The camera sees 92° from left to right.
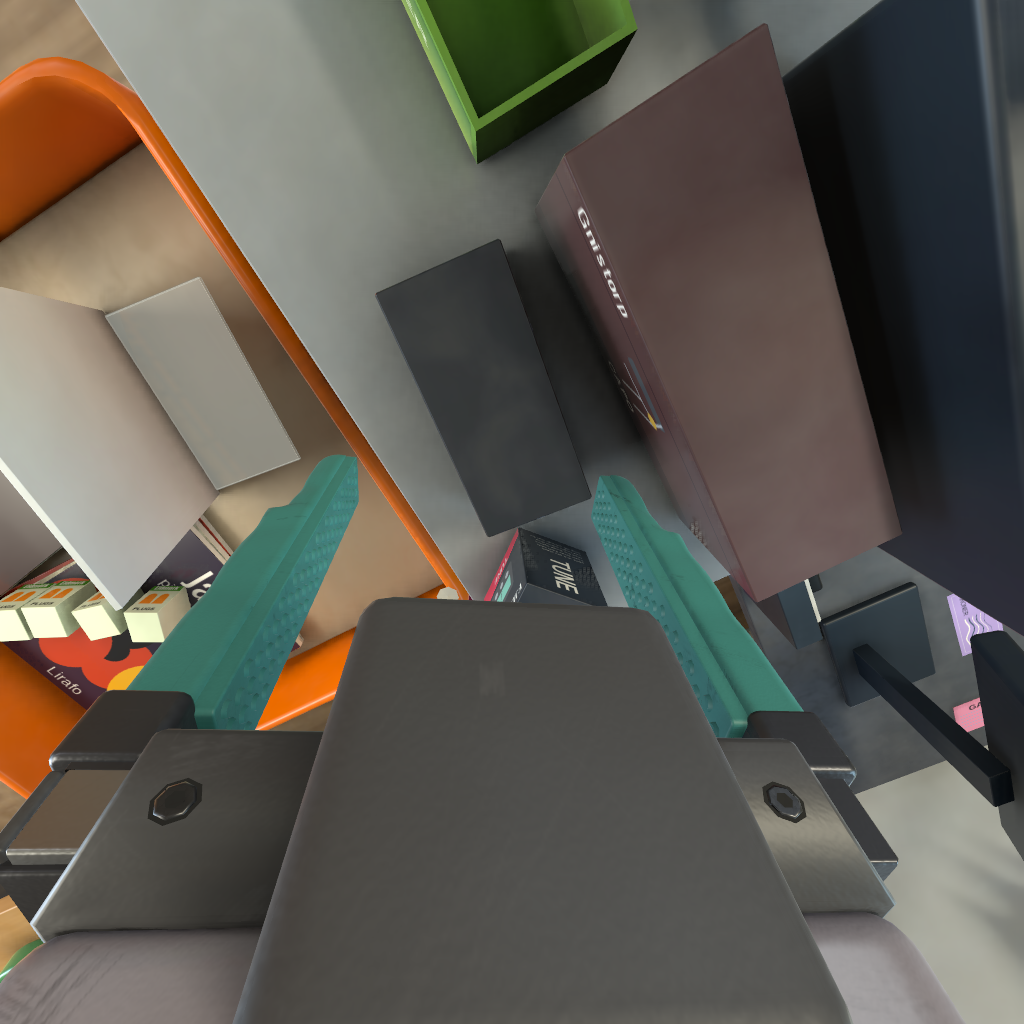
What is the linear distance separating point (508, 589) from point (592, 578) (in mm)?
51

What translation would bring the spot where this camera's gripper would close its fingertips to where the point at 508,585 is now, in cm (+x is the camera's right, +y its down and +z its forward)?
(0.9, 5.1, 11.9)

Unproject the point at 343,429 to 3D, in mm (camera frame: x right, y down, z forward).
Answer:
(-150, -73, 438)

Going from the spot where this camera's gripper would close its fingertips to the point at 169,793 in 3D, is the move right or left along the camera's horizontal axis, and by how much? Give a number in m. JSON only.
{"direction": "left", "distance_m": 0.024}

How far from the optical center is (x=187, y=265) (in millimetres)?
482

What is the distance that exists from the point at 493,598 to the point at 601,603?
7.5 cm

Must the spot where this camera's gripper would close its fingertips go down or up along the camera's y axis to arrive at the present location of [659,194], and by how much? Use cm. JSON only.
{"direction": "up", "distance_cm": 9.8}

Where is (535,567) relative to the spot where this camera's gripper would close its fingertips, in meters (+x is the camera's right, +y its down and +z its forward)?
(0.024, 0.039, 0.106)

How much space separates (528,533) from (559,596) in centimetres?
6.6

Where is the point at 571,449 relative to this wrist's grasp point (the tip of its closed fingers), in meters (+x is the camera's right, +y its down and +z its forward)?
(0.041, -0.023, 0.080)

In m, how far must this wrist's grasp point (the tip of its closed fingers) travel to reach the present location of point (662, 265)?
0.101

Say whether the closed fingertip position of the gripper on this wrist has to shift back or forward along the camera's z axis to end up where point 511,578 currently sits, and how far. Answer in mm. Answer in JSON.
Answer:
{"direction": "forward", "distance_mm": 119}

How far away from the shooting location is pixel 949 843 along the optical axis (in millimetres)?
938

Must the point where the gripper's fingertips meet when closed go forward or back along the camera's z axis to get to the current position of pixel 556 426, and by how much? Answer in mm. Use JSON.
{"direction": "forward", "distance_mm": 75}

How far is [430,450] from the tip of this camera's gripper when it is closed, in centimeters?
13.6

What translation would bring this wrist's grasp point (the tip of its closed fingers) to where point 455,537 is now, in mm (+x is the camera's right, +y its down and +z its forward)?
(-26, 25, 151)

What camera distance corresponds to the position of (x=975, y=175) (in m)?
0.142

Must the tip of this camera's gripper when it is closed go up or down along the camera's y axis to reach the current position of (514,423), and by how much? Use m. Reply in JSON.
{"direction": "up", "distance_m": 0.035}

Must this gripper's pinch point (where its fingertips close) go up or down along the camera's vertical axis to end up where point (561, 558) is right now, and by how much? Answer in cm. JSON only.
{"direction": "down", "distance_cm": 3.7}

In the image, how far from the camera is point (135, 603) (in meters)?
0.550
